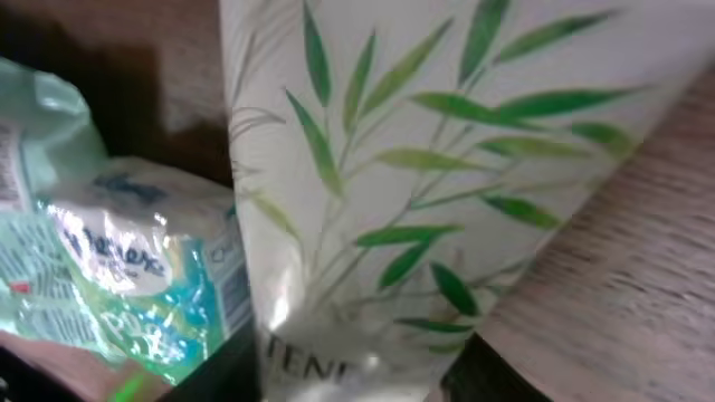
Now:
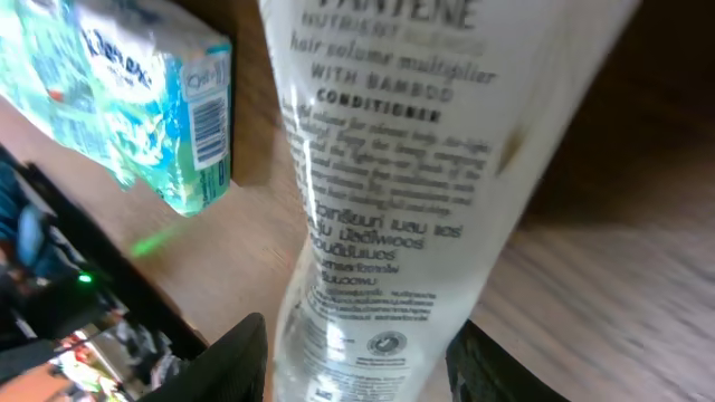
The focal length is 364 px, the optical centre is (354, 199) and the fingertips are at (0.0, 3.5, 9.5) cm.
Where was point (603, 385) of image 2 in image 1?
out of view
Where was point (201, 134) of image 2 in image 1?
[231, 308]
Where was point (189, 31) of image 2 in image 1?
[200, 198]
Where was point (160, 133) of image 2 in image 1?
[179, 323]
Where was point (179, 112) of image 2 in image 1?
[205, 296]
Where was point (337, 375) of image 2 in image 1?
out of view
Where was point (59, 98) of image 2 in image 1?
[26, 290]
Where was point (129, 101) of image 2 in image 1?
[133, 294]
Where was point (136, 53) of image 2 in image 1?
[140, 241]
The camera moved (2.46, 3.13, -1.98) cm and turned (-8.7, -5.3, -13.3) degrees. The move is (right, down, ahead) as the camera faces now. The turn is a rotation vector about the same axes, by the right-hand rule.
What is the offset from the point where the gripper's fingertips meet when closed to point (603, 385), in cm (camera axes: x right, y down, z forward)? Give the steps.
In image 1: out of view, so can't triangulate
Depth ~ 10.0 cm
Right of the camera = (x - centre x) * depth / focal length = (603 - 354) * 10.0 / 364 = 6.8 cm
Down from the camera = (y - centre y) * depth / focal length = (385 - 199) * 10.0 / 364 = 5.1 cm
Offset = (right, down, depth) - fingertips = (6.8, 5.1, 10.0) - (0.0, 3.5, 9.5) = (6.8, 1.6, 0.5) cm
Between the fingers? no
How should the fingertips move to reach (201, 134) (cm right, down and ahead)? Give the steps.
In image 1: (231, 308)
Lens distortion: small
Without the rotation = (231, 308) rotated by (8.7, 5.3, 13.3) degrees = (256, 223)
Shift in y = 223 - 134 = 89 px
Pixels from centre = 223 - 199 = 24 px
Depth = (focal length * move down - pixels from centre * move ahead) / shift = (364 * 3.13 - 24 * (-1.98)) / 89 = (1139.32 - (-47.52)) / 89 = 1186.84 / 89 = 13.3 cm
Right of the camera = (x - centre x) * depth / focal length = (201 - 354) * 13.3 / 364 = -5.6 cm
Down from the camera = (y - centre y) * depth / focal length = (134 - 199) * 13.3 / 364 = -2.4 cm
Offset = (right, down, depth) - fingertips = (-5.6, -2.4, 13.3) - (0.0, 3.5, 9.5) = (-5.6, -5.9, 3.8) cm
Between the fingers? no
